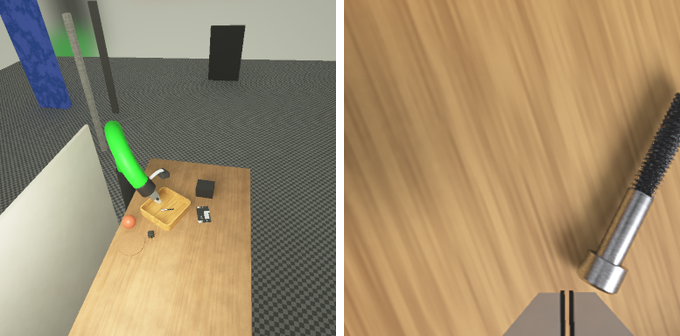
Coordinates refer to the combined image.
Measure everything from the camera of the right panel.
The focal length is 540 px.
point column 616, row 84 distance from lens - 15 cm
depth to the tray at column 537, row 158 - 14 cm
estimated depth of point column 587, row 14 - 14 cm
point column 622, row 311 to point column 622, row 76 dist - 7 cm
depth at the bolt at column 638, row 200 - 14 cm
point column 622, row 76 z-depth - 15 cm
